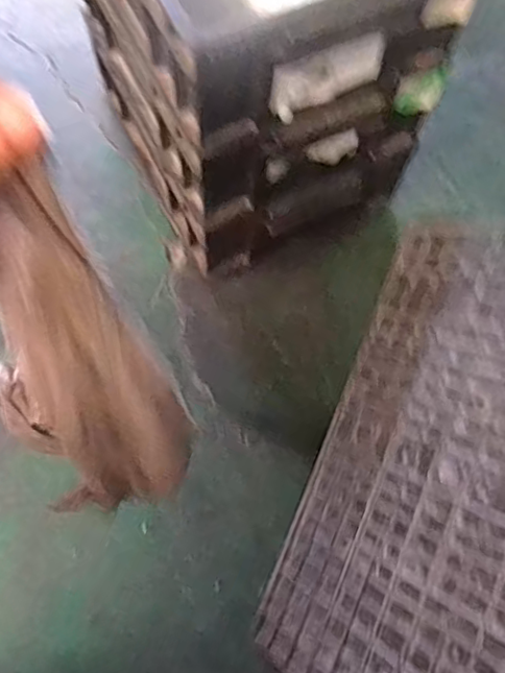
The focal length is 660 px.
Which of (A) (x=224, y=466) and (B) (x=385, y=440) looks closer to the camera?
(B) (x=385, y=440)

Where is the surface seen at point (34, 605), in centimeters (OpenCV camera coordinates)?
(-19.3, 23.7, 59.0)

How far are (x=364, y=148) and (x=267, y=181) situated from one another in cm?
10.8

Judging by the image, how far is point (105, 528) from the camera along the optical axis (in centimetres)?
61.5

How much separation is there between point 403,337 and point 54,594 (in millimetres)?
387

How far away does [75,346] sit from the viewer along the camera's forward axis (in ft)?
1.156

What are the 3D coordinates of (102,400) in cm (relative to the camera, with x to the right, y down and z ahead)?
(-8.7, 3.7, 38.4)

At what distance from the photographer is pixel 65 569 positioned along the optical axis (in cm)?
60.1

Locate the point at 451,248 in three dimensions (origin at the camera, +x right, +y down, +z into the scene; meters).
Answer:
(0.134, -0.059, 0.445)

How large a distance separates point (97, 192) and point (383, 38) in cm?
39.6

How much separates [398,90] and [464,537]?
1.260 feet

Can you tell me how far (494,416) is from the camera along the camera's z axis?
1.220ft

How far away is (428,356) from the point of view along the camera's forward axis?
0.426 metres

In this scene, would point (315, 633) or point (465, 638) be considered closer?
point (465, 638)

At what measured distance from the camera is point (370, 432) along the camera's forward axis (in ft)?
1.457

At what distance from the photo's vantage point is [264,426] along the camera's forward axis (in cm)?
67.2

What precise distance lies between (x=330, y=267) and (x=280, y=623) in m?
0.380

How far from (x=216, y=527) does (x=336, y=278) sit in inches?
11.17

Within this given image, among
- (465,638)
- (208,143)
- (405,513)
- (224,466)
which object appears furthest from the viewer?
(224,466)

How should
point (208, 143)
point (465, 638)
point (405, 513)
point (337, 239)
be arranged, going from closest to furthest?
point (465, 638)
point (405, 513)
point (208, 143)
point (337, 239)

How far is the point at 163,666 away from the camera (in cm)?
57.9

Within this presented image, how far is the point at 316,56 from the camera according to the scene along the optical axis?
0.492 metres

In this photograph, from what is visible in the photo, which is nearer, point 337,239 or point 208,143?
point 208,143
